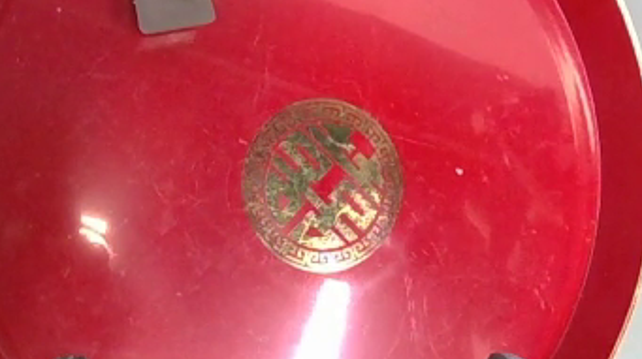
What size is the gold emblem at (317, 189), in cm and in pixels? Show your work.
True span ≈ 7.0 cm
Edges: (264, 243), (382, 126)
Span in the image = √((382 - 264)² + (243 - 126)²) = 166 px
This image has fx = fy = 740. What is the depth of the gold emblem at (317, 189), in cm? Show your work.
Depth = focal length · true span / span in the image = 740 · 7.0 / 166 = 31.2 cm
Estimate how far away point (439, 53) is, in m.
0.31
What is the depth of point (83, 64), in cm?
26.8
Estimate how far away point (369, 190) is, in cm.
30.8
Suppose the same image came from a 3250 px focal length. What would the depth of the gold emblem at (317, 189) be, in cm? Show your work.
Depth = focal length · true span / span in the image = 3250 · 7.0 / 166 = 137.0 cm
